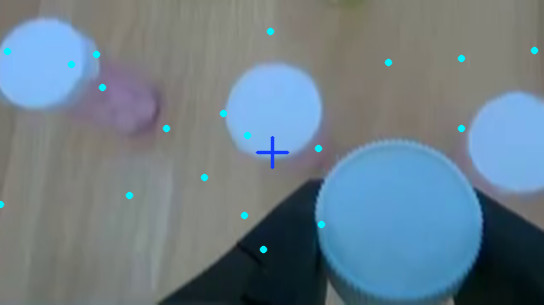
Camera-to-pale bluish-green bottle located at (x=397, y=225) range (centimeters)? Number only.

8.5

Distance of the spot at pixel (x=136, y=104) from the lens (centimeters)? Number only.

21.1

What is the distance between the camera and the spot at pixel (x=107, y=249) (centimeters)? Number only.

21.7

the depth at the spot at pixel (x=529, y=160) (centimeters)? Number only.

13.5

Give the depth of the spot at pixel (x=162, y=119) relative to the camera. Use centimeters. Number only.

22.0

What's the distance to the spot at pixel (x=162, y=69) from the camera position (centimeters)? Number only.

22.2

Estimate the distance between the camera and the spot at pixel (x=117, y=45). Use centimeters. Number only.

22.7

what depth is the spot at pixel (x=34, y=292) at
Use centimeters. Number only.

22.1

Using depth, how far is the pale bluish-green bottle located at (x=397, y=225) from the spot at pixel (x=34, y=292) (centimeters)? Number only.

17.9

